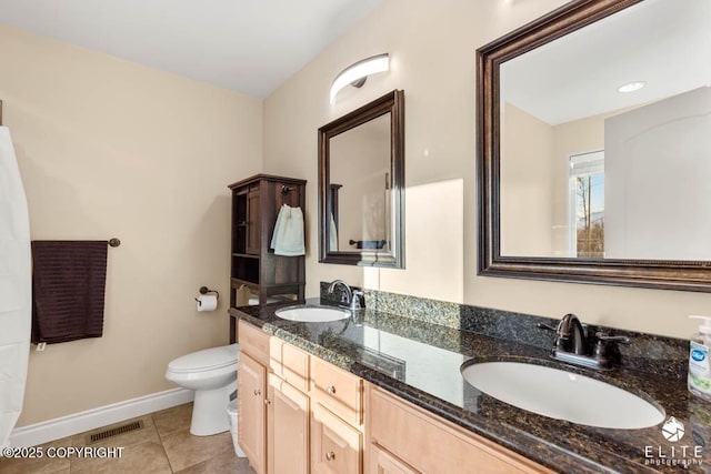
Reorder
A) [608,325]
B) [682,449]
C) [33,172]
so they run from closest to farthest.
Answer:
1. [682,449]
2. [608,325]
3. [33,172]

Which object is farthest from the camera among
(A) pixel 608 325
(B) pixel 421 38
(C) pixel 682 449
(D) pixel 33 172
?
(D) pixel 33 172

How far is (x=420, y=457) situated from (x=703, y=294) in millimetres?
827

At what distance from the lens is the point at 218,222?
8.90ft

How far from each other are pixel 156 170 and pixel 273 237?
1083mm

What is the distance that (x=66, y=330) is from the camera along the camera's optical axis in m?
2.06

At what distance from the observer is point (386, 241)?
170 cm

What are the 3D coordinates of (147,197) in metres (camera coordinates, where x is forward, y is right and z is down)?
(2.40, -1.50, -0.29)

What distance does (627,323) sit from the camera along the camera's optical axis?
3.14 ft

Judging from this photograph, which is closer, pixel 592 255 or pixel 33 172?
pixel 592 255

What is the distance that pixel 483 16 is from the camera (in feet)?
4.30

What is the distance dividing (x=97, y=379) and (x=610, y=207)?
2946 millimetres

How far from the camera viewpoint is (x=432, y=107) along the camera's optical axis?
4.91 feet

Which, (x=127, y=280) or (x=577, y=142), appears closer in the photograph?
(x=577, y=142)

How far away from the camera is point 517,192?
121cm

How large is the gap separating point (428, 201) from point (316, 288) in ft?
3.40

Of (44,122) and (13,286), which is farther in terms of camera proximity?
(44,122)

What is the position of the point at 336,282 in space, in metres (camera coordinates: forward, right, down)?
(1.93, -0.11, 0.26)

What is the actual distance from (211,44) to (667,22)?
224cm

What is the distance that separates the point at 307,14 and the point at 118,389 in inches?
106

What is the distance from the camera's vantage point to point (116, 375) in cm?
227

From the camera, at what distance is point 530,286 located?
3.83ft

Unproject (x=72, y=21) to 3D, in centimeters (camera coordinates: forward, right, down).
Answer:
(192, -162, -124)
